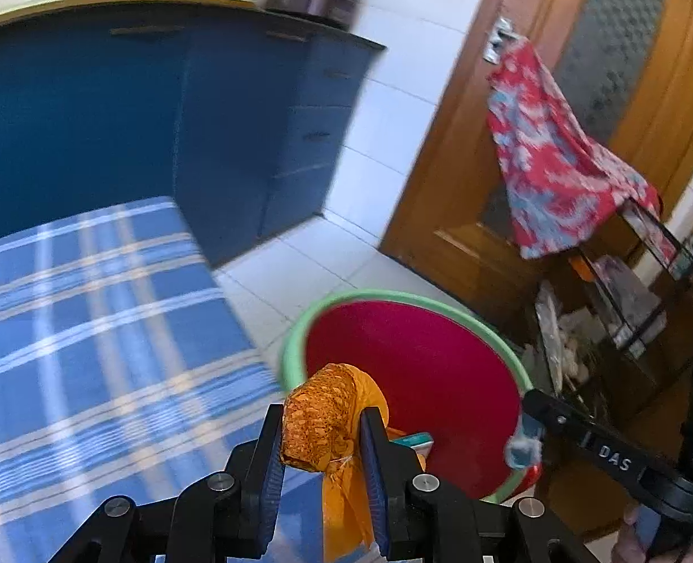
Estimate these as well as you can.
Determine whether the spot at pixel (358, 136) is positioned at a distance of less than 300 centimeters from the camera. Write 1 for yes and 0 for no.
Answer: 1
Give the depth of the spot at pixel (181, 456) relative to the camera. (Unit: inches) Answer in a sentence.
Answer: The range from the camera to the spot at pixel (181, 456) is 6.3 inches.
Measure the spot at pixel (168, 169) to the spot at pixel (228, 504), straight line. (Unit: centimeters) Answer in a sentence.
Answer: The Euclidean distance from the spot at pixel (168, 169) to the spot at pixel (228, 504) measures 77.7 centimeters.
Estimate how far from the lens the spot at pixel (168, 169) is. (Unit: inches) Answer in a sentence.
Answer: In camera coordinates, the spot at pixel (168, 169) has a depth of 26.6 inches.
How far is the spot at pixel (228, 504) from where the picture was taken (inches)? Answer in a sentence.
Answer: Looking through the camera, the spot at pixel (228, 504) is about 2.5 inches away.
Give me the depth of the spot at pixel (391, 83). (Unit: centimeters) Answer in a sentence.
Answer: The camera sees the spot at pixel (391, 83) at a depth of 111.4 centimeters.
